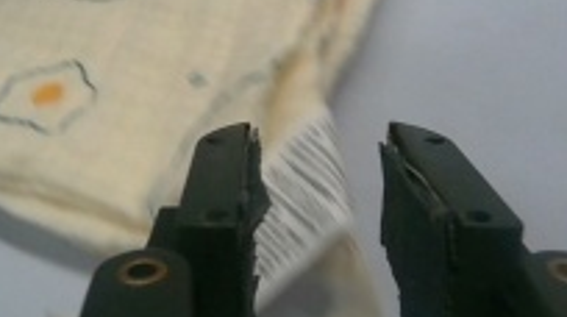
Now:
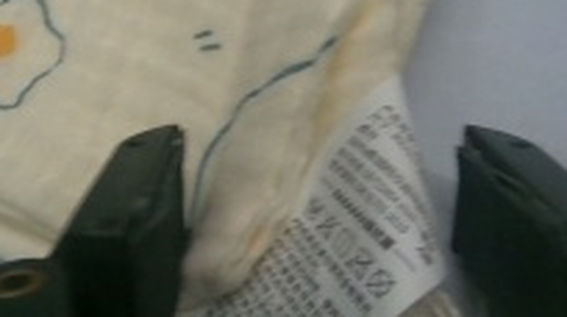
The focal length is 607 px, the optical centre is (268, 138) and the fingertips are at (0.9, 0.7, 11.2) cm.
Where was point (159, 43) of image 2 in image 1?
[161, 87]
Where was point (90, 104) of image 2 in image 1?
[113, 126]
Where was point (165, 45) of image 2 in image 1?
[165, 89]
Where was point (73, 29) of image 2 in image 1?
[102, 82]
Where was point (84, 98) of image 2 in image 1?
[109, 123]
